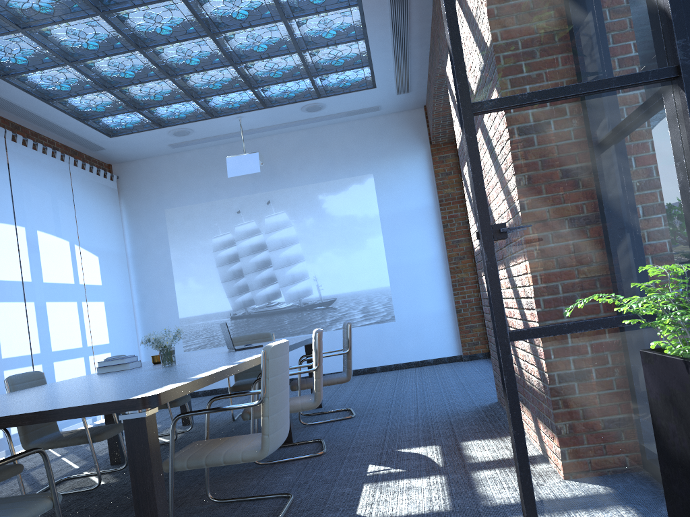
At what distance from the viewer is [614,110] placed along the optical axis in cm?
212

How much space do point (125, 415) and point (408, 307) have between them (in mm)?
7069

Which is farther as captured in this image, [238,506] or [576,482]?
[238,506]

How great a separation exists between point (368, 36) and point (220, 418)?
15.3 feet

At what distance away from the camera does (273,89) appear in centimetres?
775

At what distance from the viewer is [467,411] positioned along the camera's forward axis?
5.24m

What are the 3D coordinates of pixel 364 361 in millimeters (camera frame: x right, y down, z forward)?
(311, 1246, 9350)

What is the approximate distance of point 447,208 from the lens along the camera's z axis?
9.17 meters

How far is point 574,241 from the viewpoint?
2.12m

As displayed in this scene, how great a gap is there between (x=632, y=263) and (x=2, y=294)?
6660 mm

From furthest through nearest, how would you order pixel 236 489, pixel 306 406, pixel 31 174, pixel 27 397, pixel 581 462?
1. pixel 31 174
2. pixel 306 406
3. pixel 236 489
4. pixel 27 397
5. pixel 581 462

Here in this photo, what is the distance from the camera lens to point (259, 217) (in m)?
9.61

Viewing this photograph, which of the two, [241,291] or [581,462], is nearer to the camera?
[581,462]

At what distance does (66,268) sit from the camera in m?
8.00

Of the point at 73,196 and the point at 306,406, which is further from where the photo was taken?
the point at 73,196

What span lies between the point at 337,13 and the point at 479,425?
4223mm

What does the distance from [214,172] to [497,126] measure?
8.10m

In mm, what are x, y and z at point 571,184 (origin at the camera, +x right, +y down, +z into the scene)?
(805, -350, 2127)

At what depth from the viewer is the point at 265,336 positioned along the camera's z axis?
7.16 metres

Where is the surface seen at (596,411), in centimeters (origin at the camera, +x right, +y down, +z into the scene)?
(88, 45, 209)

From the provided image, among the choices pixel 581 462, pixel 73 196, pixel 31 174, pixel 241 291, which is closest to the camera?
pixel 581 462

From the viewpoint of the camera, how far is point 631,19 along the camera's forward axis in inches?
83.5

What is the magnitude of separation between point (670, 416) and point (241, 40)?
621cm
